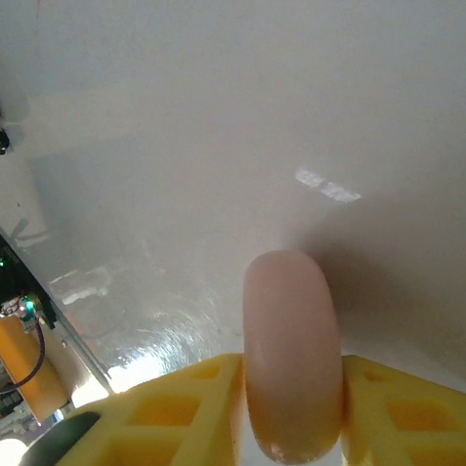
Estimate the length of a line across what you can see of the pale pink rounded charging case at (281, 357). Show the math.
Actual size: about 2.0 cm
Endpoints: (243, 357), (341, 357)
Apparent size = 341 - 243 = 98 px
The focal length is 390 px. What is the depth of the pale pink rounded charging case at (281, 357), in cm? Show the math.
Distance from the camera = focal length * actual size / apparent size = 390 * 2.0 / 98 = 8.0 cm
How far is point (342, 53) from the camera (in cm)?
7.6
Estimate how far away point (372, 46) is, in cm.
7.2
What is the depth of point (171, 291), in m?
0.19
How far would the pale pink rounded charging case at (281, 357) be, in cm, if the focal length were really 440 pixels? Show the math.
Distance from the camera = focal length * actual size / apparent size = 440 * 2.0 / 98 = 9.0 cm
